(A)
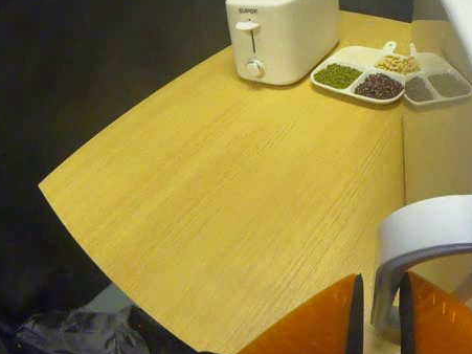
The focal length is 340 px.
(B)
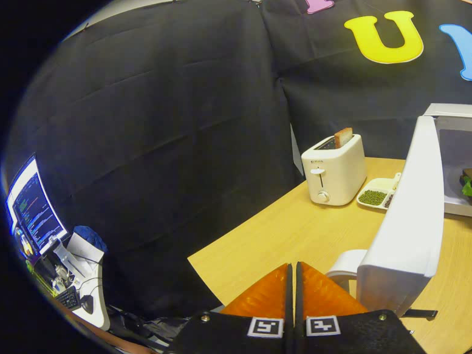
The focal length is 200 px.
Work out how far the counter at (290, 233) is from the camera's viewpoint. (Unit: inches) 17.7
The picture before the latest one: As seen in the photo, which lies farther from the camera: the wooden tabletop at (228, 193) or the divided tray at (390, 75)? divided tray
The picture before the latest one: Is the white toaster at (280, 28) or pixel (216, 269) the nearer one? pixel (216, 269)
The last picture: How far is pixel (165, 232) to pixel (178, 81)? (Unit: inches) 29.3
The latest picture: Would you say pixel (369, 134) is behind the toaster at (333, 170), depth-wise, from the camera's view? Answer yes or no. yes
